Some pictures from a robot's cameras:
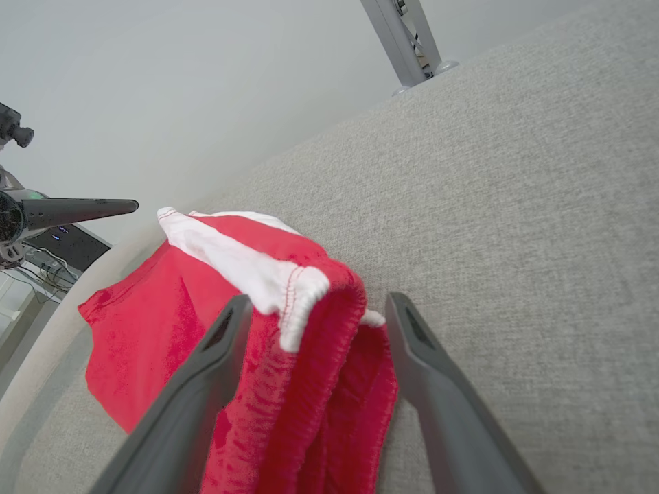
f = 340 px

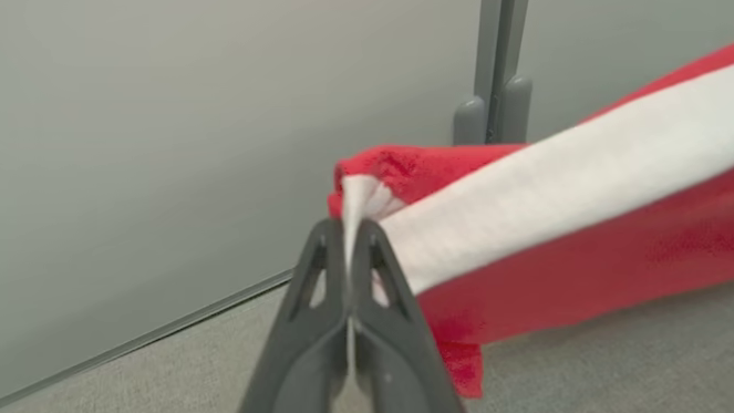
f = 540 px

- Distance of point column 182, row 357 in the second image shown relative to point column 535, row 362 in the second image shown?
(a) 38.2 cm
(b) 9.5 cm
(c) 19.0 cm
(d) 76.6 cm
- c
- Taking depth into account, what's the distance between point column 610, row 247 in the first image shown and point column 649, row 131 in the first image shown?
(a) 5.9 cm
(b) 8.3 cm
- a
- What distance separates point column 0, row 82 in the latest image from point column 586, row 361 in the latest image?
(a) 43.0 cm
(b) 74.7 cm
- a
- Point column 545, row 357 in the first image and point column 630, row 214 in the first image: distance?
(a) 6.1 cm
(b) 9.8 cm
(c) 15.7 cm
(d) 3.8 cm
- a
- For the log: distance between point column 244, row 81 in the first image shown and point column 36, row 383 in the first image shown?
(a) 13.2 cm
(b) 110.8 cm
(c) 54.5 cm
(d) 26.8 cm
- c
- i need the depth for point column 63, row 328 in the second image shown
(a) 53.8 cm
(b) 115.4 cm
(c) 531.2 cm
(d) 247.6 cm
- a
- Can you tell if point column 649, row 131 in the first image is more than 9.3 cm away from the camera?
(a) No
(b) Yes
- b
